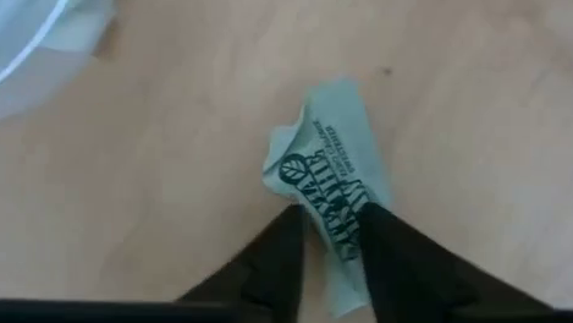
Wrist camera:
**Question:** Measure the straight-line distance from the packet located at (x=331, y=204) to the point at (x=26, y=98).
**Answer:** They're about 3.4 inches apart.

**Question:** Measure the straight-line distance from the point at (x=565, y=305) to the point at (x=306, y=175).
**Answer:** They're about 3.0 inches apart.

**Question:** Measure the straight-line distance from the point at (x=337, y=167) to the point at (x=554, y=7).
**Answer:** They're about 2.9 inches apart.

**Question:** Measure the straight-line distance from the point at (x=475, y=275) to the point at (x=417, y=28).
**Answer:** They're about 2.6 inches apart.

**Question:** How far back from the lens is the point at (x=475, y=275)?
**Answer:** I'd say 2.6 inches.

